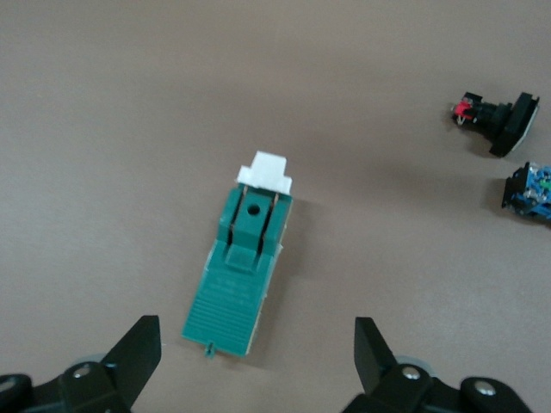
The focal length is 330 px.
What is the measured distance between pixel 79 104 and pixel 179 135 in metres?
0.10

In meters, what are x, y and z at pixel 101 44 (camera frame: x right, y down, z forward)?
(-0.184, -0.173, 0.343)

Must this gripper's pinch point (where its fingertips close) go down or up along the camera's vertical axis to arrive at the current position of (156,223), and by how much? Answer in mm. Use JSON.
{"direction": "up", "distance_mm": 52}

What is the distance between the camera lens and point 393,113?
0.33 m

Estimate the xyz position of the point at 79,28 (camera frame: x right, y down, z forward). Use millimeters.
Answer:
(-210, -192, 350)

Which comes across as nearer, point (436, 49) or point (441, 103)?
point (441, 103)

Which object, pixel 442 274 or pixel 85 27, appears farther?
pixel 85 27

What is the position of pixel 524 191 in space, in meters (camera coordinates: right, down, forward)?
(0.201, -0.015, 0.269)

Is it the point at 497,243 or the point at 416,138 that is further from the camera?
the point at 416,138

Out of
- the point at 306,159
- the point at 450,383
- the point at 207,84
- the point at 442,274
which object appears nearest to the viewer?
the point at 450,383

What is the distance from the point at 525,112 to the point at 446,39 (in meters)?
0.13

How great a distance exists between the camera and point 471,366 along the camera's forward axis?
242 mm

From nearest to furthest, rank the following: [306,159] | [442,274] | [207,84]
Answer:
[442,274], [306,159], [207,84]

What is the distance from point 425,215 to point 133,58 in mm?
323

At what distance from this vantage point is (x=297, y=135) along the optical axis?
311 millimetres

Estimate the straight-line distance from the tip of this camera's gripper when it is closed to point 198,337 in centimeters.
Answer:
6.8

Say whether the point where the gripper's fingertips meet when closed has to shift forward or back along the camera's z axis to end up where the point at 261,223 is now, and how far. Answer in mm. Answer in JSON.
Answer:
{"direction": "forward", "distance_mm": 61}

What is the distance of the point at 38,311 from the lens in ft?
0.80

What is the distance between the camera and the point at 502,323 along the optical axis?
25.5cm

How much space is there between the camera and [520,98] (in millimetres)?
298

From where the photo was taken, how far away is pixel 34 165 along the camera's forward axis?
28.7cm

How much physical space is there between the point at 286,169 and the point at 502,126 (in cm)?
19.8

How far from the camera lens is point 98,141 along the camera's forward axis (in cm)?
30.0

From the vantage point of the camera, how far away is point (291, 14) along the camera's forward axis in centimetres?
37.3

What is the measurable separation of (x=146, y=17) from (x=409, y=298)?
38.5 cm

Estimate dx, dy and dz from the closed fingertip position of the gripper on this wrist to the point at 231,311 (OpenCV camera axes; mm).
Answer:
(-21, 5, 55)

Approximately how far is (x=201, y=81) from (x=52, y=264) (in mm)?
211
